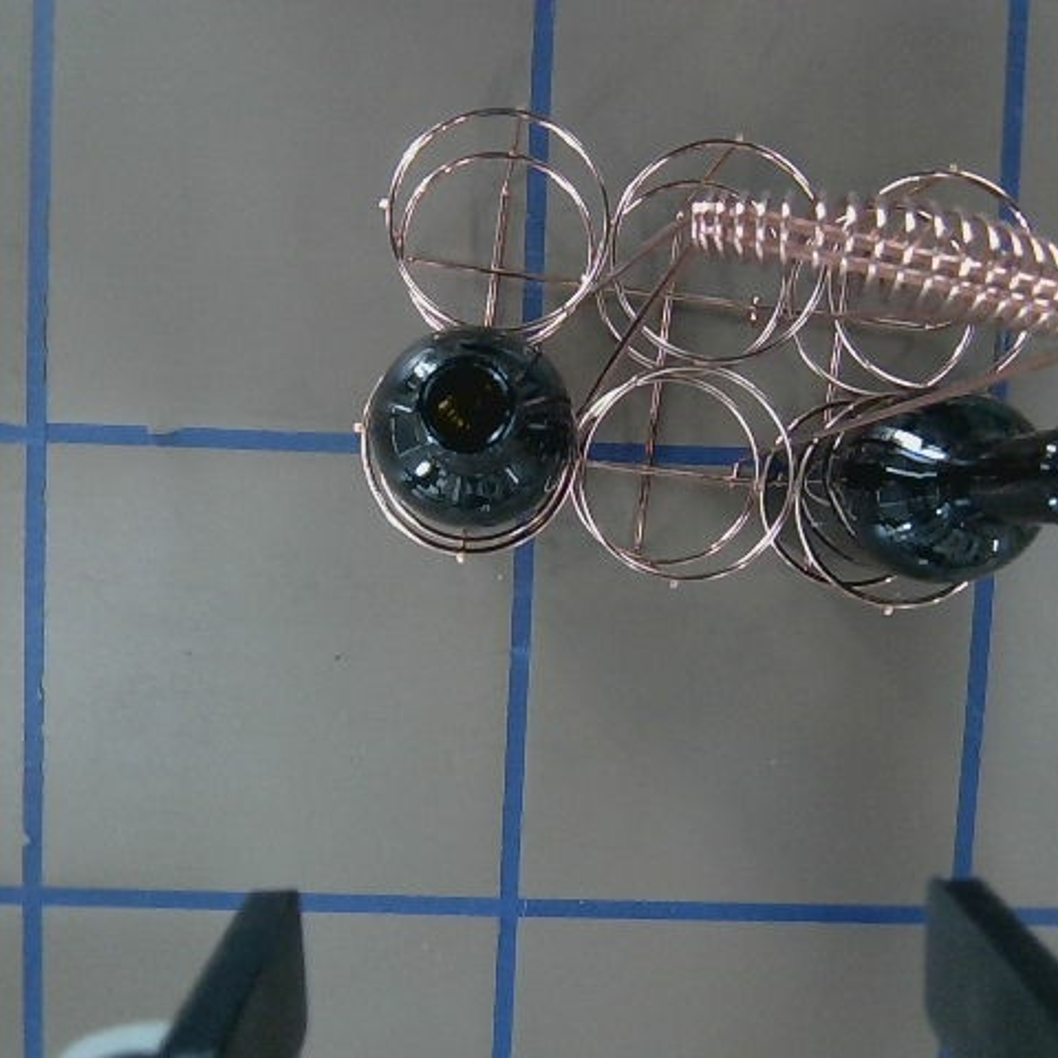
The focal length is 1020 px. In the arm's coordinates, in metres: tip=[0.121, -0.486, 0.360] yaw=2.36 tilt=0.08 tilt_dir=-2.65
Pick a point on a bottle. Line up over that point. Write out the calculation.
Bottle: pixel (946, 490)
Spot straight below the gripper: (541, 634)
Gap right in the picture ≈ 0.128 m
Gap up in the picture ≈ 0.067 m
Picture right, in the arm's axes = (cos(yaw), sin(yaw)) = (cos(2.36), sin(2.36)) = (-0.710, 0.704)
Picture up, in the arm's axes = (-sin(yaw), cos(yaw)) = (-0.704, -0.710)
Move = gap right × picture right + gap up × picture up = 0.128 × (-0.710, 0.704) + 0.067 × (-0.704, -0.710) = (-0.138, 0.043) m
New position = tip + move = (0.121, -0.486) + (-0.138, 0.043) = (-0.017, -0.443) m
Distance to move = √((-0.138)² + 0.043²) = 0.145 m
Already lined up (within 0.02 m)? 0.145 ≥ 0.02, so no
